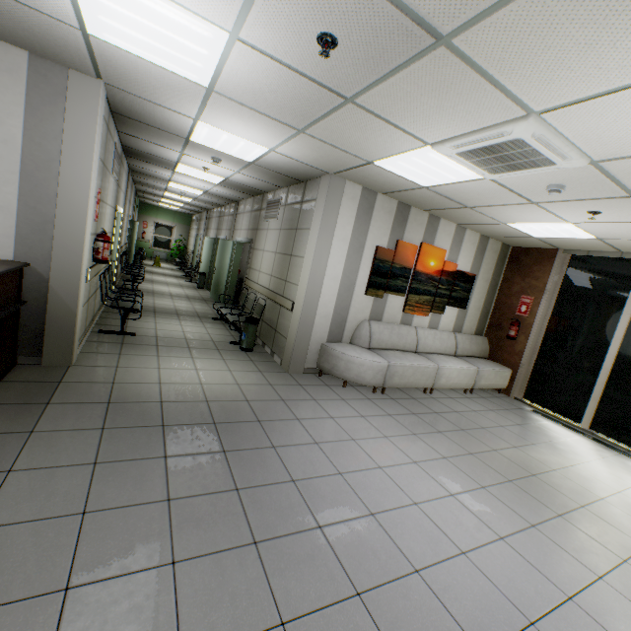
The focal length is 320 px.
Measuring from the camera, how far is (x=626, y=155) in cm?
259

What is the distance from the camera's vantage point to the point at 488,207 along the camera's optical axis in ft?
15.7

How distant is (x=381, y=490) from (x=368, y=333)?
123 inches

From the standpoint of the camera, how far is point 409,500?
112 inches

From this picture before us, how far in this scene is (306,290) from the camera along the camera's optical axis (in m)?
5.16

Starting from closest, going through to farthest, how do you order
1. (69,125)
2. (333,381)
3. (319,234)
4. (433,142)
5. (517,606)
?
(517,606), (433,142), (69,125), (319,234), (333,381)

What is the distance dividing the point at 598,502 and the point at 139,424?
5.02m

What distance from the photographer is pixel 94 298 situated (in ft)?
17.2

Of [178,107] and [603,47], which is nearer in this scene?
[603,47]

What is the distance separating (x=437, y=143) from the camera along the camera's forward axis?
3094 mm

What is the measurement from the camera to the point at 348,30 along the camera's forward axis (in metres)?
1.92

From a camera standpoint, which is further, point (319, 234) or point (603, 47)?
point (319, 234)

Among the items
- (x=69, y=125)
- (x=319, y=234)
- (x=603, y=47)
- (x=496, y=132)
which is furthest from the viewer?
(x=319, y=234)

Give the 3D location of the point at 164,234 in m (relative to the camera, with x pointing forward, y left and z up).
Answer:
(20.05, 9.62, 5.17)

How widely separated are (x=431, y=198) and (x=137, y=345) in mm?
5256

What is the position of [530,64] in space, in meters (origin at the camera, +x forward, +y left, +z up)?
(1.87, -1.28, 1.49)

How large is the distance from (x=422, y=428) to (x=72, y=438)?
3988 mm

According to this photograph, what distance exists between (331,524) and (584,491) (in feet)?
10.9

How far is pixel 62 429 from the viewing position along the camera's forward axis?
109 inches

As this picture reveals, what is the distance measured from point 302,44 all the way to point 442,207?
3.93 m

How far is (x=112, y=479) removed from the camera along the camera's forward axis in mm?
2348

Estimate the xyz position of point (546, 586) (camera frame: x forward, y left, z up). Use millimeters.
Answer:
(2270, -1663, -1947)

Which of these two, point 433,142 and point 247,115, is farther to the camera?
point 247,115
